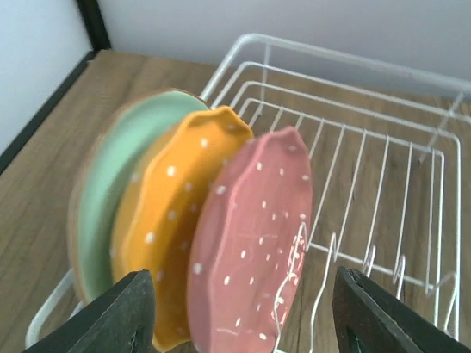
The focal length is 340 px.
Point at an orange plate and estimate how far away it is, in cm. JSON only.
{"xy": [174, 174], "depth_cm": 23.9}
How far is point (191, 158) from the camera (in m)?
0.253
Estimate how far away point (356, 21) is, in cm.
53.7
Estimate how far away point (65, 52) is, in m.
0.581
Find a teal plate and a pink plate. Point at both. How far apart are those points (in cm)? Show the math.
Teal plate: pixel (144, 120), depth ≈ 23.9 cm
Pink plate: pixel (249, 244), depth ≈ 24.8 cm
Gap in the image plane ≈ 11.7 cm
Depth gap = 24.8 - 23.9 = 0.9 cm
Total distance = √(gap in the image plane² + depth gap²) = √(11.7² + 0.9²) = 11.7 cm
